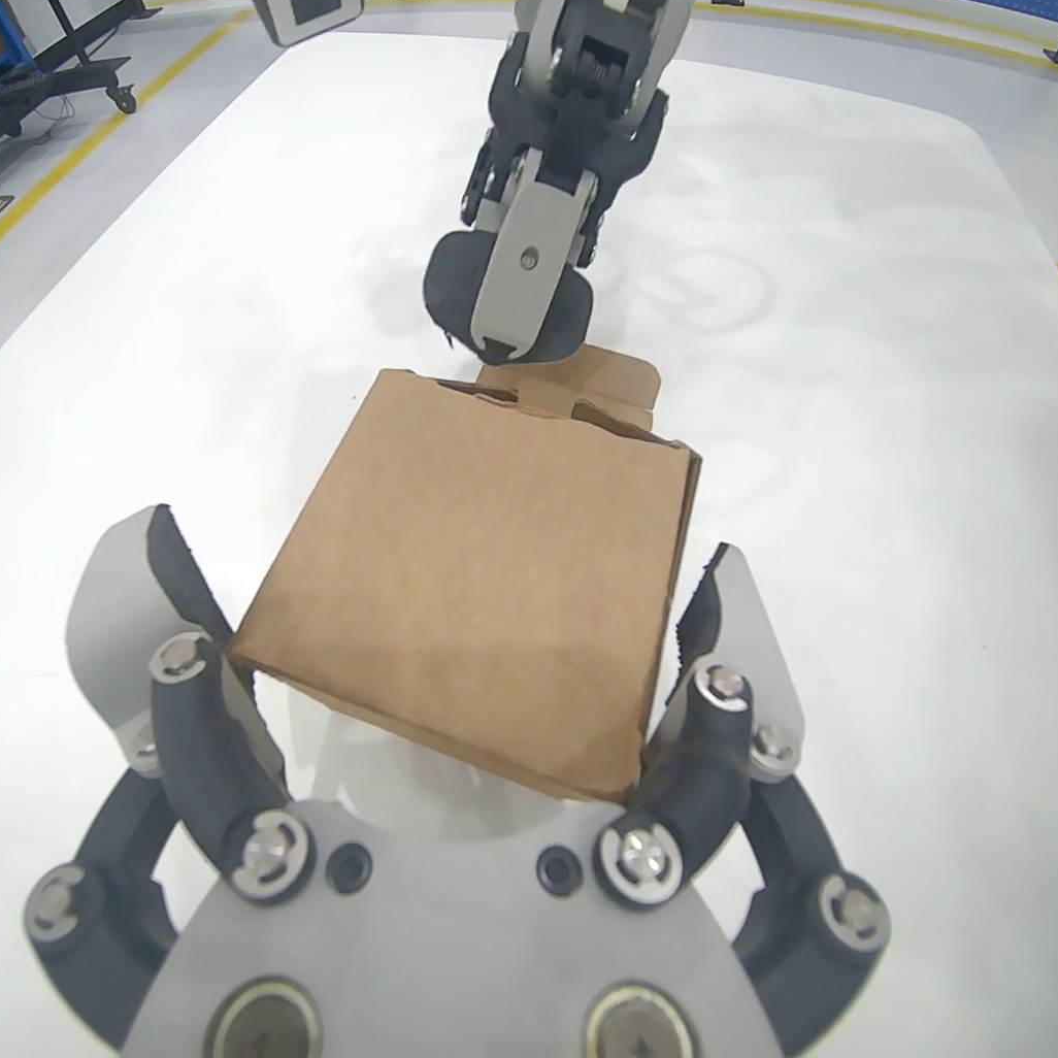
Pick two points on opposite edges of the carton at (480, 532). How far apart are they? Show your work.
Actual span ≈ 7.9 cm
Endpoints: (325, 470), (669, 608)
Span in the image = √((669 - 325)² + (608 - 470)²) = 371 px
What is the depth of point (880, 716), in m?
0.159
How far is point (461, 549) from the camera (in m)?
0.100
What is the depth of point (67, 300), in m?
0.271
